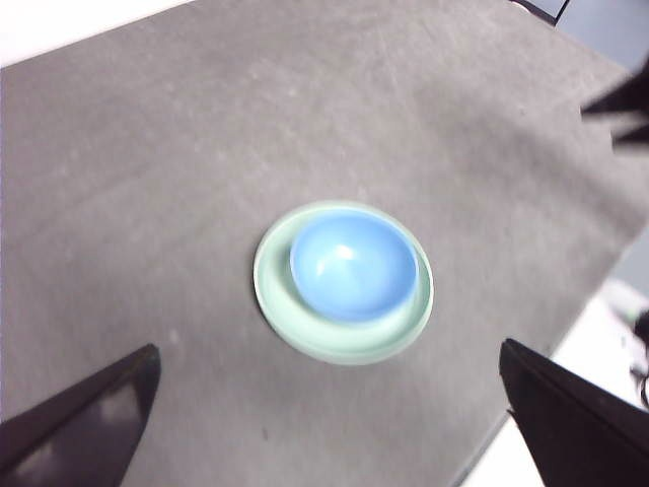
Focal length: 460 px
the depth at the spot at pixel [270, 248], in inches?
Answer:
~20.7 inches.
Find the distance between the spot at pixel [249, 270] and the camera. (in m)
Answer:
~0.528 meters.
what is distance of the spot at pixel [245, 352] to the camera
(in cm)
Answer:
~47.2 centimeters.
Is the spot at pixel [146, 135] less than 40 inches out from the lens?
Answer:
Yes.
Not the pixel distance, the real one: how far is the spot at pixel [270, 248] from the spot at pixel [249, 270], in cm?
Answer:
~3.5 centimeters.
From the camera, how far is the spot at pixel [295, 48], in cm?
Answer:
~77.6 centimeters.
